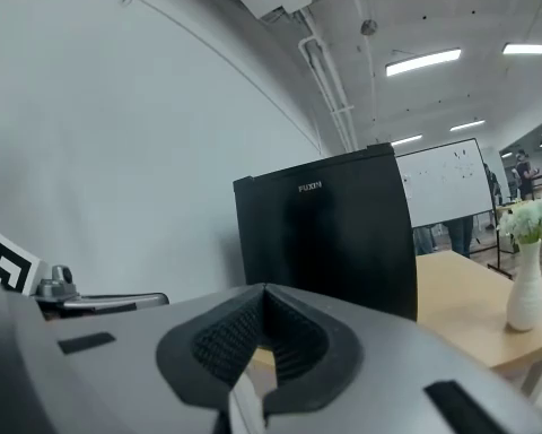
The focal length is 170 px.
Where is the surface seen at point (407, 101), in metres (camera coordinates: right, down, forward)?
(3.233, -2.620, 2.887)

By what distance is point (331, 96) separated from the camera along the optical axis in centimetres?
210.7

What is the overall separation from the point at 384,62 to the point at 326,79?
1.666 metres

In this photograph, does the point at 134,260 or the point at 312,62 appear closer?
the point at 134,260

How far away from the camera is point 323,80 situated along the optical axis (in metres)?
1.795

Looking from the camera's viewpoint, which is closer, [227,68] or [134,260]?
[134,260]

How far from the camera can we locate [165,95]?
0.489 meters

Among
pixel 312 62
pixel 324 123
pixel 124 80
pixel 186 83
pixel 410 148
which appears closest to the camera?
pixel 124 80

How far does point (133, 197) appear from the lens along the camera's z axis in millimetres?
394

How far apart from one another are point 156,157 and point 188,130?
0.630 feet

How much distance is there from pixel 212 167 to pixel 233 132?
0.922 feet

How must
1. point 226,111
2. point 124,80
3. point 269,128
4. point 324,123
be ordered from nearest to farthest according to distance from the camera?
point 124,80 → point 226,111 → point 269,128 → point 324,123

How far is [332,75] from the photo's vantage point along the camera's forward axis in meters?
1.717

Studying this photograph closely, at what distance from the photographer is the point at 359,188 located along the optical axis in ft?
1.141

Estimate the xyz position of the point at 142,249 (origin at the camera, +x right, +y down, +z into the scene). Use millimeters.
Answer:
(-348, 94, 400)

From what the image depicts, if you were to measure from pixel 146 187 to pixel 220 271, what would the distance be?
1.290 feet

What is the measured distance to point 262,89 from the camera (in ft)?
3.891

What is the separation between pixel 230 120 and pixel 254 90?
0.531m

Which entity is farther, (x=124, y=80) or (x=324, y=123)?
(x=324, y=123)

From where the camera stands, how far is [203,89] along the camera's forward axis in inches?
26.00

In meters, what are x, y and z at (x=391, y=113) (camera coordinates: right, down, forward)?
(3.043, -2.507, 3.346)

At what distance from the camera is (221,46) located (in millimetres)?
801

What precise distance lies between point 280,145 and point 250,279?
45.26 inches
